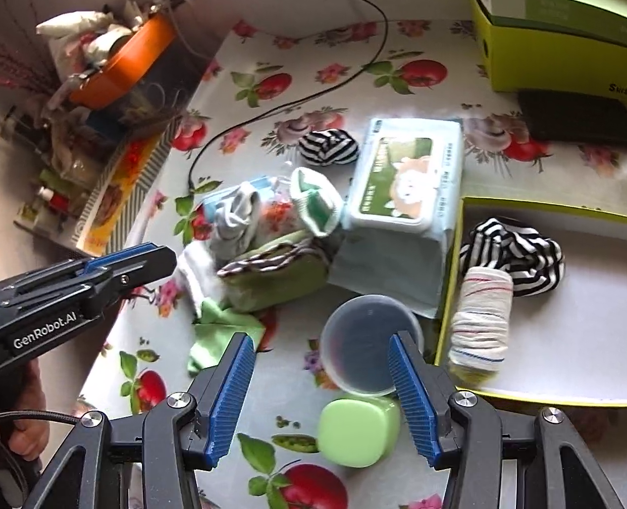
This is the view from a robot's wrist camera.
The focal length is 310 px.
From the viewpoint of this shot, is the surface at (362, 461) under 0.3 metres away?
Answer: Yep.
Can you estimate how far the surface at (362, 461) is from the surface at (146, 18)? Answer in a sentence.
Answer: From the surface at (146, 18) to the surface at (362, 461) it is 74.7 centimetres.
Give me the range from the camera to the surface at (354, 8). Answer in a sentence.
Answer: The depth of the surface at (354, 8) is 40.5 centimetres.
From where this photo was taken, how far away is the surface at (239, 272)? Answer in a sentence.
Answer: The estimated depth of the surface at (239, 272) from the camera is 29.1 centimetres.
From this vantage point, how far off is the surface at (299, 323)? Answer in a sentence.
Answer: The surface at (299, 323) has a depth from the camera of 29.1 centimetres.
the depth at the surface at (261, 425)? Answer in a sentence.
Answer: The distance between the lens and the surface at (261, 425) is 26.6 centimetres.
